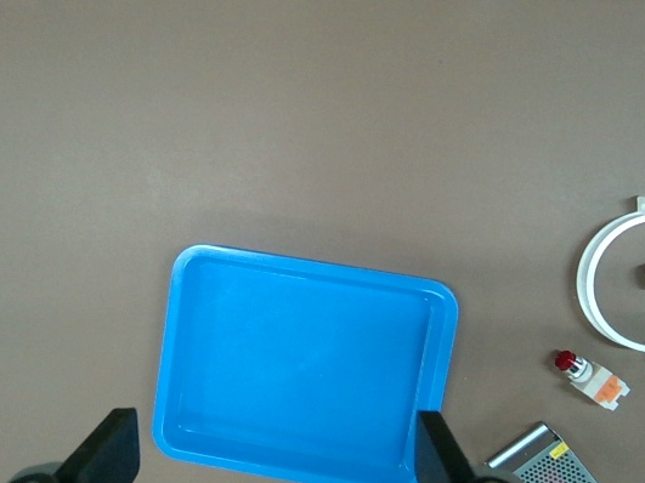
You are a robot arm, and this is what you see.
The surface at (143, 472) has a depth from the camera of 22.8 inches.
The blue tray at pixel (175, 363) sits 21.8 inches from the camera.
The distance between the lens and the surface at (267, 414) is 22.5 inches.
The Euclidean distance from the surface at (170, 336) to the blue tray at pixel (175, 363) measures 1.4 inches.
In this image, the depth of the surface at (176, 182) is roughly 22.4 inches.
The camera is separated from the surface at (532, 85) by 22.0 inches.
The surface at (248, 12) appears at a camera distance of 22.1 inches.
